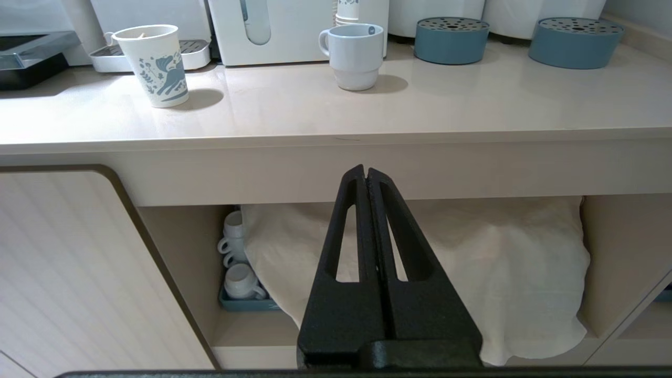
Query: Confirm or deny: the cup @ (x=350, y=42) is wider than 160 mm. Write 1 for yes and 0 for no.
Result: 0
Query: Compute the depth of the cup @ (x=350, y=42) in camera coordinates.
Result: 436 mm
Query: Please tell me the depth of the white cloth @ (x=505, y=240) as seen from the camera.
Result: 657 mm
